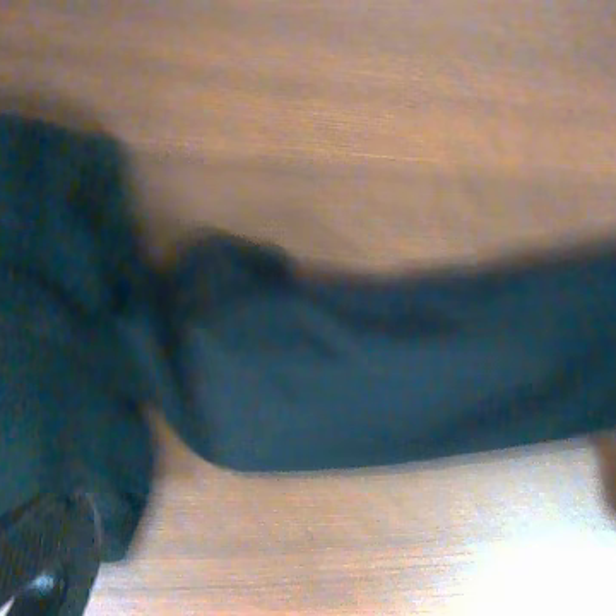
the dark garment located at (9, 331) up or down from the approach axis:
Down
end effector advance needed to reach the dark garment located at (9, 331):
15 cm
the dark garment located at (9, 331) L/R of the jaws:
Left
